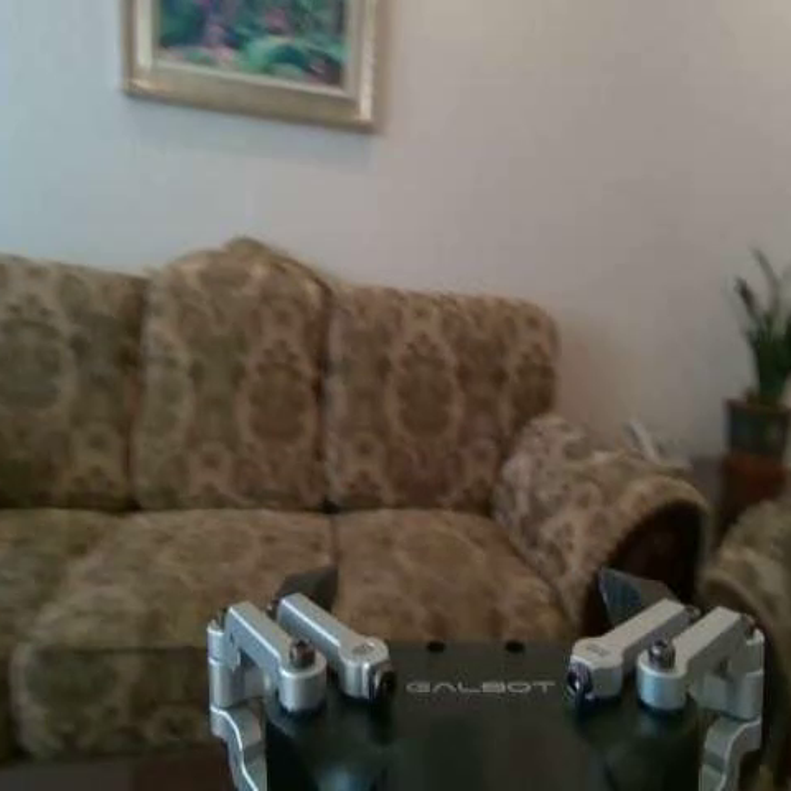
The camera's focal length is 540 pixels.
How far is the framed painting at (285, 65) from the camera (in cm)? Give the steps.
True span ~ 78.8 cm
Endpoints: (124, 65), (376, 65)
Span in pixels = 376 - 124 = 252 px
Depth = focal length * true span / span in pixels = 540 * 78.8 / 252 = 168.9 cm
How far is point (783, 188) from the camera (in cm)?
219.8
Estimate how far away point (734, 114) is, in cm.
211.4
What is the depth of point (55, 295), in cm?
145.1
